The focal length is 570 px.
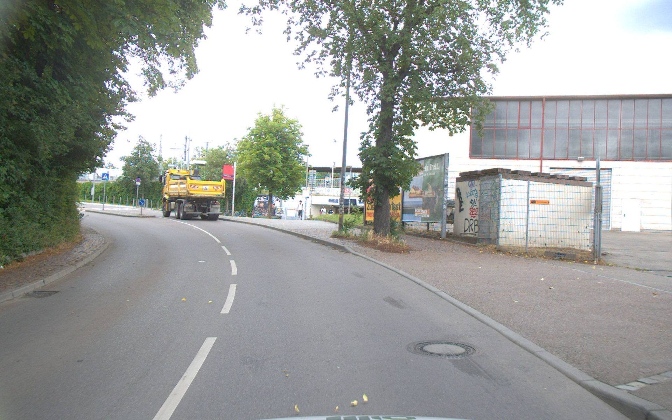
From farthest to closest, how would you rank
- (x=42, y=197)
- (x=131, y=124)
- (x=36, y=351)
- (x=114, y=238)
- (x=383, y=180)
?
(x=114, y=238)
(x=131, y=124)
(x=383, y=180)
(x=42, y=197)
(x=36, y=351)

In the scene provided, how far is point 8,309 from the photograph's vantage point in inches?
335

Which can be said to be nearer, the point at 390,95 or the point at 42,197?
the point at 42,197

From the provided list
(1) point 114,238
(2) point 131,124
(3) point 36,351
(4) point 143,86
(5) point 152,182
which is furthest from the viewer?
(5) point 152,182

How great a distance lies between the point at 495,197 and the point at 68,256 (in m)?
14.1

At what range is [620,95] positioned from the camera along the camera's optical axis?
1505 inches

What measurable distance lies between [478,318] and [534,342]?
4.99 ft

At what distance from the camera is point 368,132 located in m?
20.4

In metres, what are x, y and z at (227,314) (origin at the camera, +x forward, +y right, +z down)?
(8.06, -1.62, 1.46)

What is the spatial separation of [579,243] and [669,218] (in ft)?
67.2

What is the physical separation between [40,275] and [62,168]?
557 centimetres

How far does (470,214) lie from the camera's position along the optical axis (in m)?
22.2

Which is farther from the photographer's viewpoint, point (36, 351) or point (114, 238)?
point (114, 238)

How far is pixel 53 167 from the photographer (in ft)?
52.8

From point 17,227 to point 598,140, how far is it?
119 feet

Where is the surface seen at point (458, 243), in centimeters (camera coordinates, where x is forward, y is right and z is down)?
(2109, 436, 130)

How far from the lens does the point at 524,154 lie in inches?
1585

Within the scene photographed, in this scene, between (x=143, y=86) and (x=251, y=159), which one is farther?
(x=251, y=159)

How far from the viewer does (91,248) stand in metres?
17.9

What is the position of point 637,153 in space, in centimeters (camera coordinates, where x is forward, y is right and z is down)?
(3820, 2002, -344)

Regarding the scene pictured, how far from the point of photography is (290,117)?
58.0 m

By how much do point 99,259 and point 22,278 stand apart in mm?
5115

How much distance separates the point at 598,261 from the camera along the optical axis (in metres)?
17.6
